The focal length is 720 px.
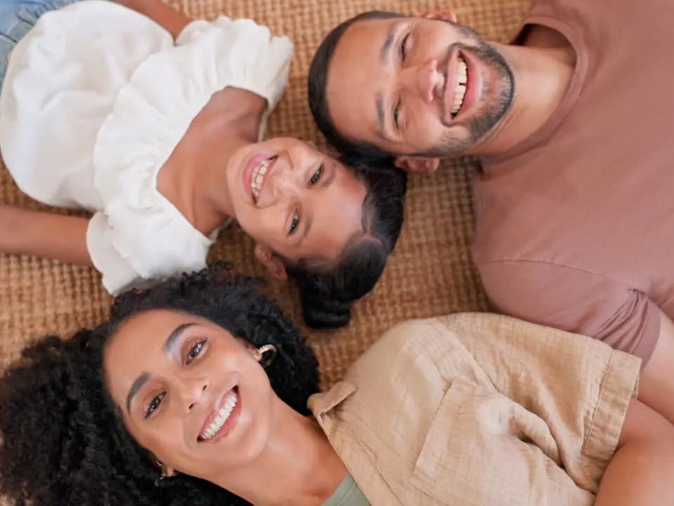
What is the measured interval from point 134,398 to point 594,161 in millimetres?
697

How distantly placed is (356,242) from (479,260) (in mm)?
190

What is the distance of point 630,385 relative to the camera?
956mm

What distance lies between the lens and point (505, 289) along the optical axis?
1057 mm

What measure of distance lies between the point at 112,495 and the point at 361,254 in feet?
1.61

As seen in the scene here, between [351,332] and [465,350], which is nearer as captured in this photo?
[465,350]

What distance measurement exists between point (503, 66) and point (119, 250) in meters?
0.62

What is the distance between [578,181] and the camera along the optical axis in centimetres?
102

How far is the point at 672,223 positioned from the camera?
0.99 m

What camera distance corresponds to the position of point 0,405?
1.07 m

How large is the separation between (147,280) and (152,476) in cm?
29

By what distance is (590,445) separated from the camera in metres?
0.97

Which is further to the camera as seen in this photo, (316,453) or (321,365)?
(321,365)

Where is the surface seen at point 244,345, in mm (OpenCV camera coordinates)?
(-133, 133, 1036)

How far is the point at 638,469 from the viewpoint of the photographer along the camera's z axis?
0.92 m

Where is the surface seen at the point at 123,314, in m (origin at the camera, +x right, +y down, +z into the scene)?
(-0.30, 0.09, 1.01)

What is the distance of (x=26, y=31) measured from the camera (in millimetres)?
1125

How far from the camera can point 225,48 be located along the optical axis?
1132 mm

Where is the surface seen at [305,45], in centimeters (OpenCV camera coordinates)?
(-6, -37, 128)

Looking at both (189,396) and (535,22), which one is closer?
(189,396)
